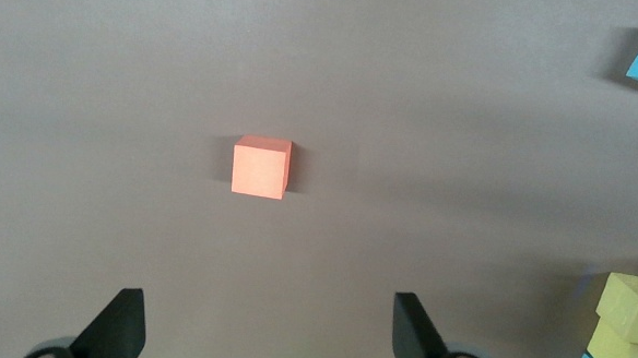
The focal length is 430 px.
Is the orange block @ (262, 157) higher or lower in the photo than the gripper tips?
Higher
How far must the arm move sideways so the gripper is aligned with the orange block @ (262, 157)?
3.0 cm left
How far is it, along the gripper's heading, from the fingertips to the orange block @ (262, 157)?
Roughly 34.1 cm
